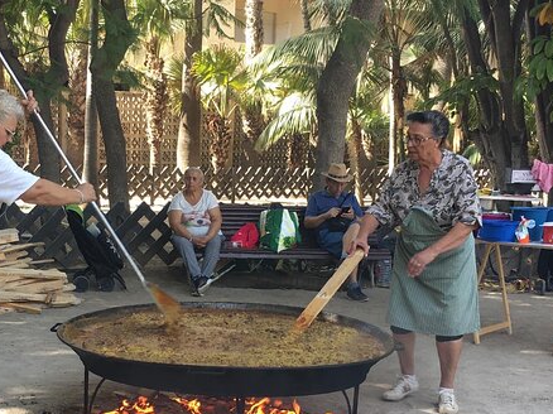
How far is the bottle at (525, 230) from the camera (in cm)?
688.3
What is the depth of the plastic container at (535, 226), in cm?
701.2
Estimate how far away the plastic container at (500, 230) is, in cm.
693.4
